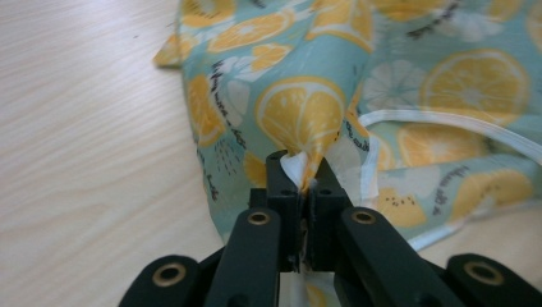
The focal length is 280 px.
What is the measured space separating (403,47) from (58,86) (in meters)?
0.268

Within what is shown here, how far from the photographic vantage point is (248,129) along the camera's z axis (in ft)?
0.407

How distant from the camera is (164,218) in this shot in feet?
0.533

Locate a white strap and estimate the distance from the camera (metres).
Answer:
[462,122], 0.188 metres

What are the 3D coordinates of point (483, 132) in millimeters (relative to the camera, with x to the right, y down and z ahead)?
(141, -14, 182)

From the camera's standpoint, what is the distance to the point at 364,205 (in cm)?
15.9

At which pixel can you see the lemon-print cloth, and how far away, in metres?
(395,96), 0.202 metres

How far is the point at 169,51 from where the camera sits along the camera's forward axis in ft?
0.797

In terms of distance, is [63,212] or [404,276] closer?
[404,276]

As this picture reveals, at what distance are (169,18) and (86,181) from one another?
17.9 cm

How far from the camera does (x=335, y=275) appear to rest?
0.255 feet

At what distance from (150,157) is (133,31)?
0.150 metres

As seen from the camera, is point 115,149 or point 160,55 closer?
point 115,149

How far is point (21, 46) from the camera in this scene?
25.0 centimetres

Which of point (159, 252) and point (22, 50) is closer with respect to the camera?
point (159, 252)

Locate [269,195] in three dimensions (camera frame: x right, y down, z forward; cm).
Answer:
(-0.1, 1.2, 8.0)

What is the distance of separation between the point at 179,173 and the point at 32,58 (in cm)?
18.9

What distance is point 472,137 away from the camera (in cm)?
18.4

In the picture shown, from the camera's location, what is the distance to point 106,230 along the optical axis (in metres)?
0.159
